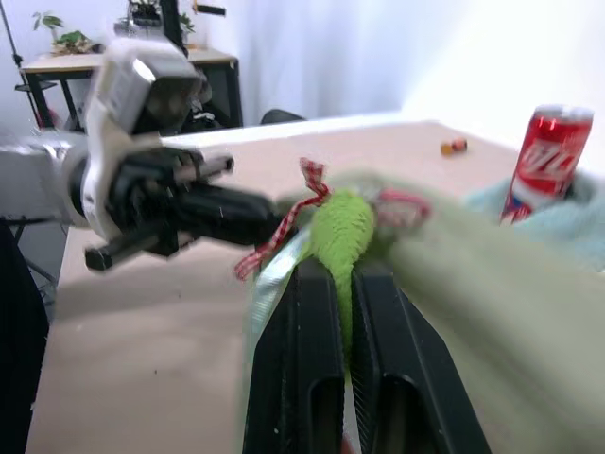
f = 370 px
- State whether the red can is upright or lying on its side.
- Roughly upright, slightly tilted
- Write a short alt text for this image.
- Two robotic grippers work with a soft green object over a light-coloured tabletop.
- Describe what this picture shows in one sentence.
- A dark gripper holds a fuzzy green item near a red-and-white checkered ribbon and pale green material, with another robot arm on the left and a red can on the right of a table.
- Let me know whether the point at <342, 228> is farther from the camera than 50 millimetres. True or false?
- True
